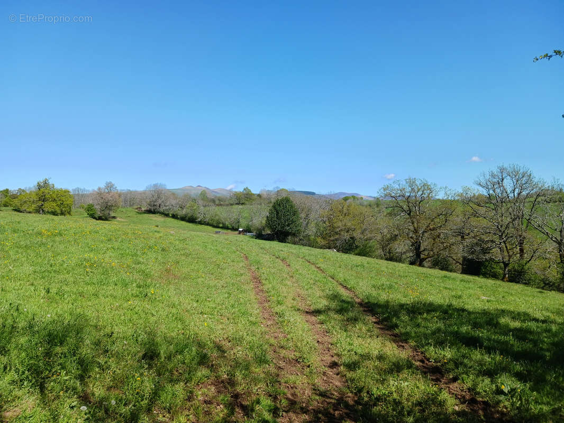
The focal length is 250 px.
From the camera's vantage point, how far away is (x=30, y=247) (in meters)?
12.1

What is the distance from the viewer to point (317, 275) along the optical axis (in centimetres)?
1722

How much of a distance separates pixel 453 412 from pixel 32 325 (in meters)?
9.01

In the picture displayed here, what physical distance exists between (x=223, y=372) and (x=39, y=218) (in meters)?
27.3

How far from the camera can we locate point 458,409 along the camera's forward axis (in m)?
5.11

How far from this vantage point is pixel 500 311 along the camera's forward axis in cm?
1062

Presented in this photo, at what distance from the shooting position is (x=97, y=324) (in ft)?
20.6

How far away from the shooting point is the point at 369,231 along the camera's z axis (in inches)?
1896

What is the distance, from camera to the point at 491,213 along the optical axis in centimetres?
3089

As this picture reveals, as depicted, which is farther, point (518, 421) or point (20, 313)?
point (20, 313)

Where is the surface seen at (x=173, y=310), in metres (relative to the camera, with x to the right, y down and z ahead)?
(-3.60, 3.29, 8.37)

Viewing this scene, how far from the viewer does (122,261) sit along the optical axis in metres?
12.3

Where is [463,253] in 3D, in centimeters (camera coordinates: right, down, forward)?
(2317, 529, 3203)

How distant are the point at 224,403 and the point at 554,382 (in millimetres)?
7188

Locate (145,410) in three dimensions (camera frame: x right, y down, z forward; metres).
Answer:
(-2.37, 3.45, 4.35)

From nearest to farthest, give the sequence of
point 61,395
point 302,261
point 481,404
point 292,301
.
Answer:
point 61,395 → point 481,404 → point 292,301 → point 302,261

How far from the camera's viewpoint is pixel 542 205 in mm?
28781

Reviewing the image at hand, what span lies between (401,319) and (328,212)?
1932 inches

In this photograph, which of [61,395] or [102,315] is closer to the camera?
[61,395]

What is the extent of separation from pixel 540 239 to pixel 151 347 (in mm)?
41181

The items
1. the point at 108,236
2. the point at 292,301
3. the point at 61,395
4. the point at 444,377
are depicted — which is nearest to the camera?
the point at 61,395

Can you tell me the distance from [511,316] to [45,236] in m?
23.2
